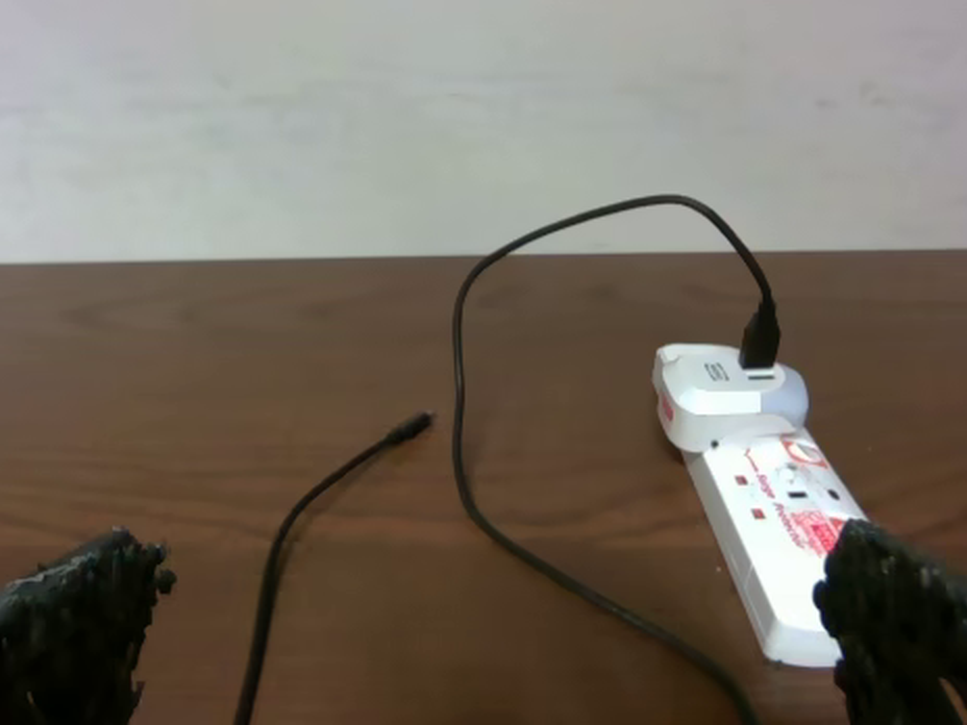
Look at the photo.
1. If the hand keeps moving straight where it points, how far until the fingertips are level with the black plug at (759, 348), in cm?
23.8 cm in the pointing direction.
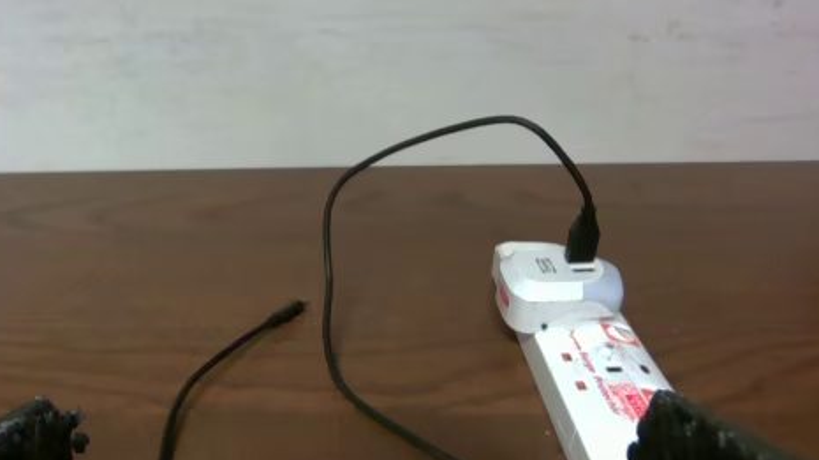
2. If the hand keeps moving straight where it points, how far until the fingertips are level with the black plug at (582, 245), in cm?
23.8 cm in the pointing direction.
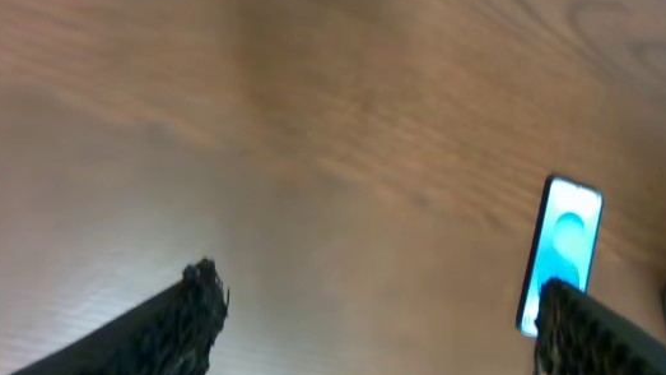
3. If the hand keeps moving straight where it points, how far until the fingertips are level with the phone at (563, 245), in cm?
27.3 cm in the pointing direction.
